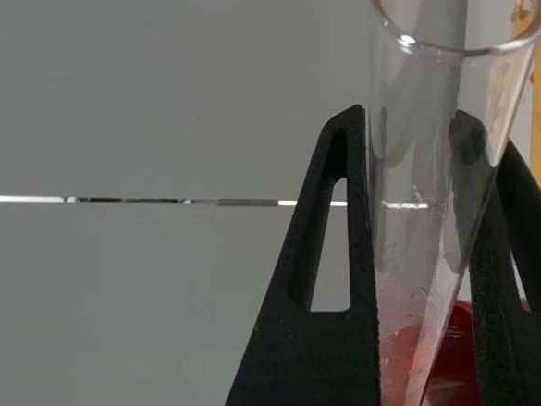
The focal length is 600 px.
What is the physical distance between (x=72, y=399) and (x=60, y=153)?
162 mm

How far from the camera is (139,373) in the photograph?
436 millimetres

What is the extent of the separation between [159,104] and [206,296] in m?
0.139

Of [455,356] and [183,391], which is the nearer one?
[455,356]

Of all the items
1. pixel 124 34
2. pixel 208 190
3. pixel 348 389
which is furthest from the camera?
pixel 208 190

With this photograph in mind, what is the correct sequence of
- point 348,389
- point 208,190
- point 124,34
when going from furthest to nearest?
point 208,190, point 124,34, point 348,389

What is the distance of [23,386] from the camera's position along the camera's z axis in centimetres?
41.8

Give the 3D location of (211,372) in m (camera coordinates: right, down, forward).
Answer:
(-0.040, 0.120, 0.450)

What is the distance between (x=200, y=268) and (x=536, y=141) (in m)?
0.255

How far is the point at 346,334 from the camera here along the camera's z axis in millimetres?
82

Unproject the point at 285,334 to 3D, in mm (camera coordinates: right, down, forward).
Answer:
(2, 18, 83)

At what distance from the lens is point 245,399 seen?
7.5 centimetres

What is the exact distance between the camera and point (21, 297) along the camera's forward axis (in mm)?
411

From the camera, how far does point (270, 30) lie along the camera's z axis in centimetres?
43.2

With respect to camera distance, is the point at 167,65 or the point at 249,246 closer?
the point at 167,65

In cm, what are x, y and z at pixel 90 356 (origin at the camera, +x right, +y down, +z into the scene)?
(-11.7, 10.0, 42.7)

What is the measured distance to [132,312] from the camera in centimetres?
43.1

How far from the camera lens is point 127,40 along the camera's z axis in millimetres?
408

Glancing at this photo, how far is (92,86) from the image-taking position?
1.333ft

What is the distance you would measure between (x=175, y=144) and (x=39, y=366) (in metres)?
0.166

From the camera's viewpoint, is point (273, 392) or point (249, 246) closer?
point (273, 392)

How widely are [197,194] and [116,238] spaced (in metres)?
0.060

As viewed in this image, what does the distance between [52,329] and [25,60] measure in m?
0.173
